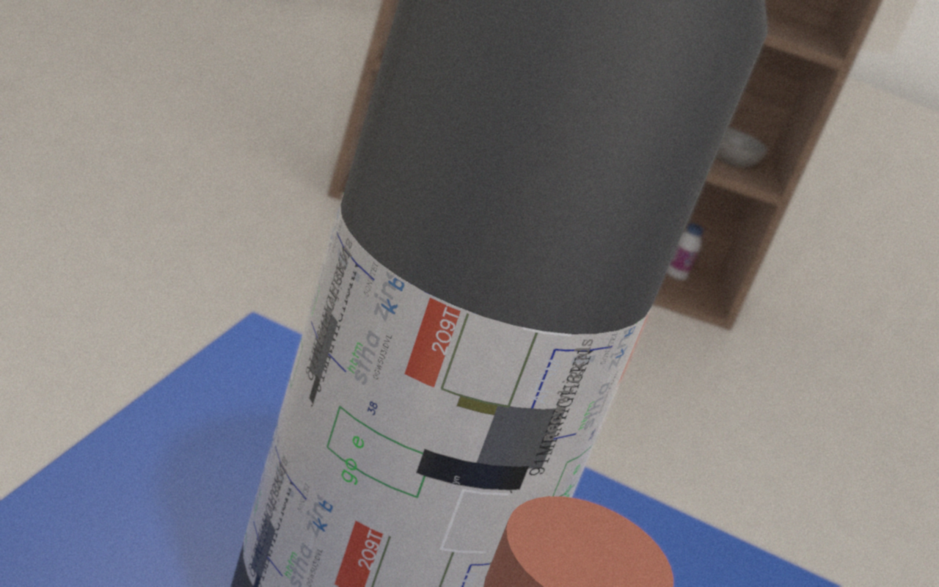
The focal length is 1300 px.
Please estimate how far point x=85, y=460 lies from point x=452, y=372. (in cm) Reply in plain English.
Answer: Best guess: 20.2 centimetres.
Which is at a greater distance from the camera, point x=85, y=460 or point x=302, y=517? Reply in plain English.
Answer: Point x=85, y=460, by depth.
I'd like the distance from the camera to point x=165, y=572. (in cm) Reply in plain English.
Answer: 42.7 centimetres or so.
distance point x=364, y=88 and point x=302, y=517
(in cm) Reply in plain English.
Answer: They're about 195.0 centimetres apart.
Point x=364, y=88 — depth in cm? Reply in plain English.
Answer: I'd say 225.3 centimetres.
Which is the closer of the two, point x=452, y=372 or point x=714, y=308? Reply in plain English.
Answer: Point x=452, y=372 is closer.
